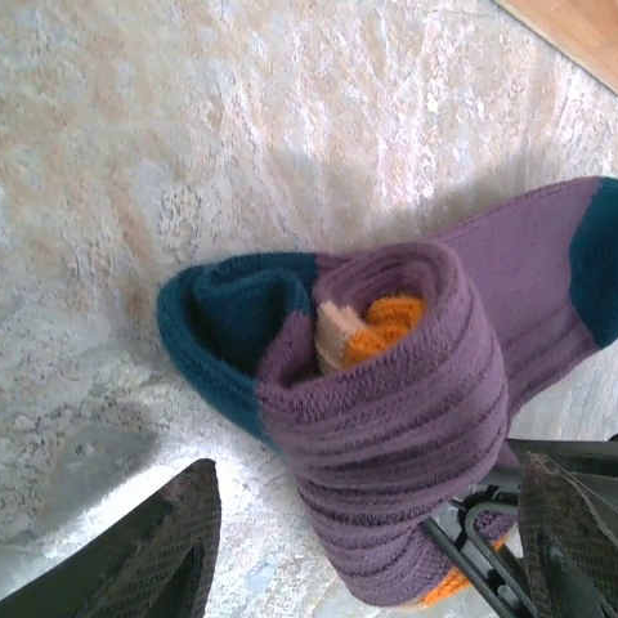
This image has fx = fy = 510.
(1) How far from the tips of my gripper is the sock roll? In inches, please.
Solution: 0.8 inches
